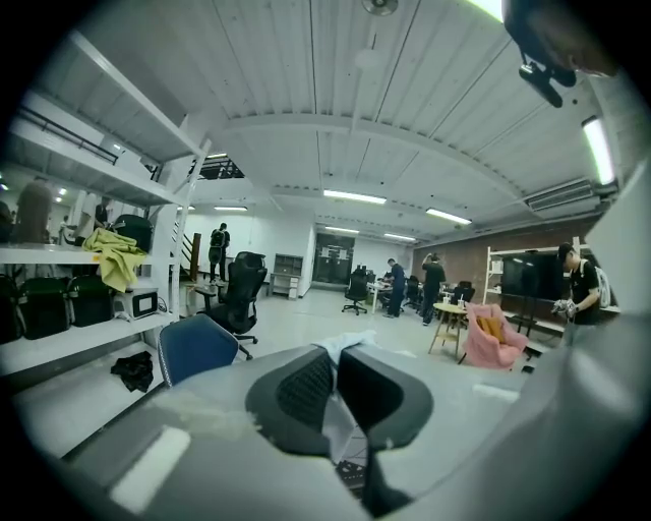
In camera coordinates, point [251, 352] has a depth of 1.450 m.
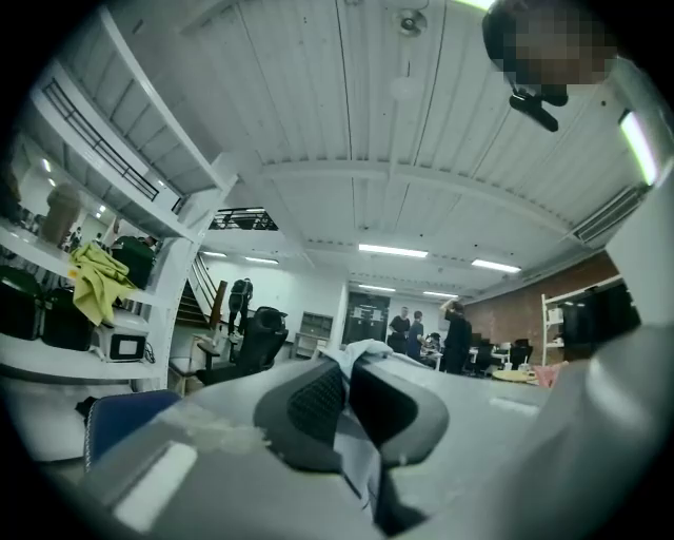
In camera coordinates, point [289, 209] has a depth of 2.565 m.
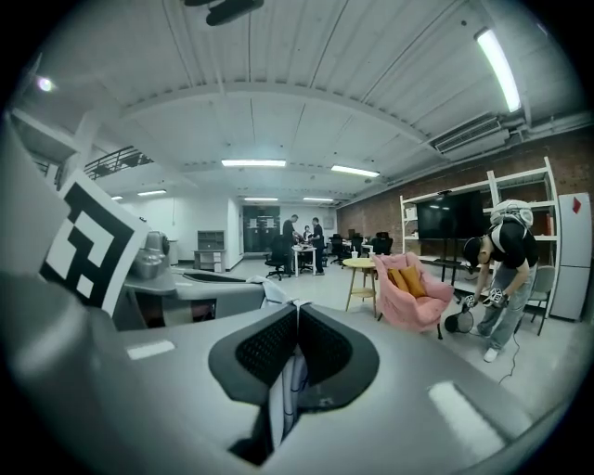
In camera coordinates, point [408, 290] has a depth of 1.092 m.
